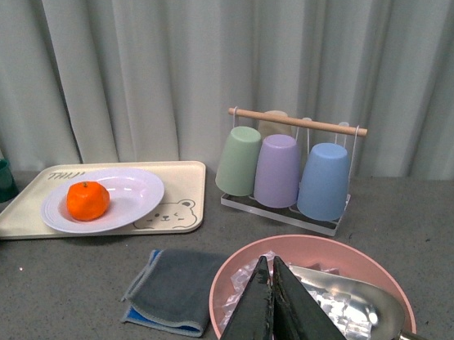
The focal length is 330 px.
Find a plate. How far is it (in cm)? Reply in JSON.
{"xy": [137, 190], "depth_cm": 69.2}
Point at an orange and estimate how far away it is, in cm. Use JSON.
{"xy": [87, 197], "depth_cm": 57.8}
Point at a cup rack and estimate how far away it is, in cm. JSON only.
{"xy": [289, 215], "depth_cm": 59.8}
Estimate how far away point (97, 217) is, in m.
0.613
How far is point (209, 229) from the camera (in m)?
0.591
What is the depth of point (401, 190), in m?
0.709
